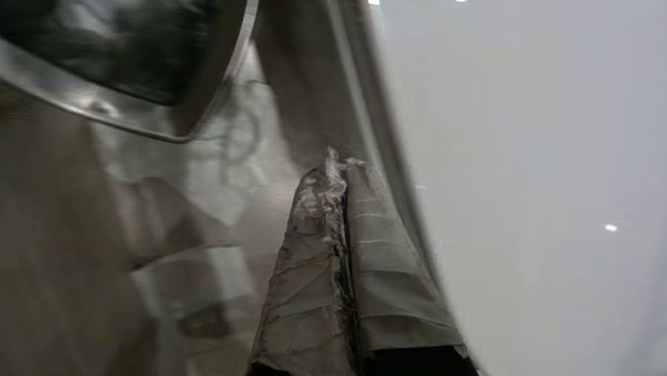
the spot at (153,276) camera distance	57.9 cm.
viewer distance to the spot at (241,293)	63.5 cm.
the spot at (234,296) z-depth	63.4 cm.
